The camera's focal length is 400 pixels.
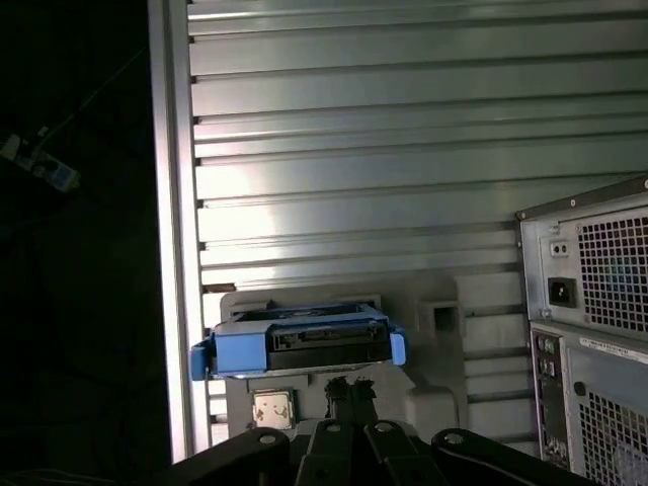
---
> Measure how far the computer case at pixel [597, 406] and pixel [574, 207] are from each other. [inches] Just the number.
5.6
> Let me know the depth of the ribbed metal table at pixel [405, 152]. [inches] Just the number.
14.9
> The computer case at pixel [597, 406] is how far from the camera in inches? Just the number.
11.0
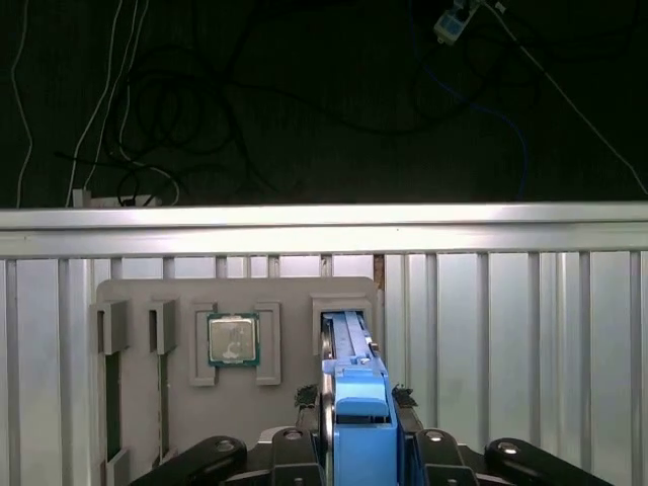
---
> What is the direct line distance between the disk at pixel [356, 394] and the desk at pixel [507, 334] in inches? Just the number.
8.5
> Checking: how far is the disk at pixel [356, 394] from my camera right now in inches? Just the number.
5.3
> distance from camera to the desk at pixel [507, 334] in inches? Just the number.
12.1
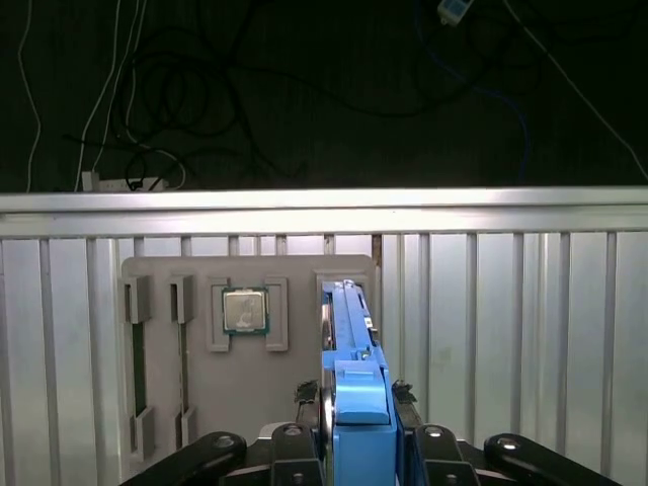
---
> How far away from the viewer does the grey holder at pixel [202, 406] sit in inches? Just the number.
13.1
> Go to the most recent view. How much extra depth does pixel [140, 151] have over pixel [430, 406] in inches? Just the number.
31.8
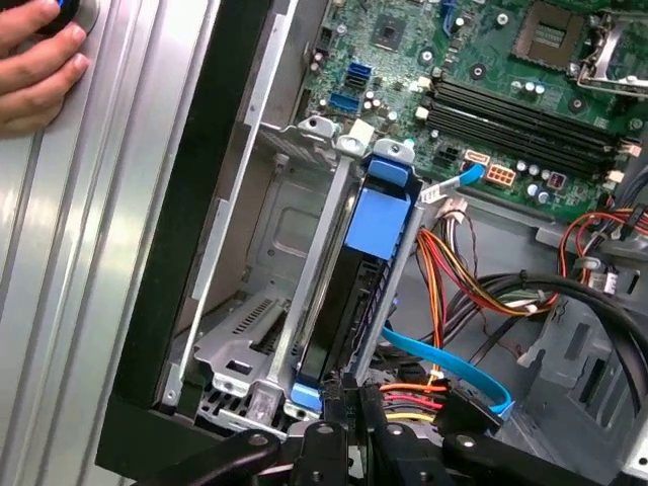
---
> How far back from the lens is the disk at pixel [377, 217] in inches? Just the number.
6.8
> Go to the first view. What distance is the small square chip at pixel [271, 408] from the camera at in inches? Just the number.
13.6
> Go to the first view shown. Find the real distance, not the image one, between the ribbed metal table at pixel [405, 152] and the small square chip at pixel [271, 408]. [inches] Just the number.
10.3
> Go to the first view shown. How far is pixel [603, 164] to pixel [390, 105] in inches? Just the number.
8.4
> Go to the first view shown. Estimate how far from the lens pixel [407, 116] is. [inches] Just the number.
15.0
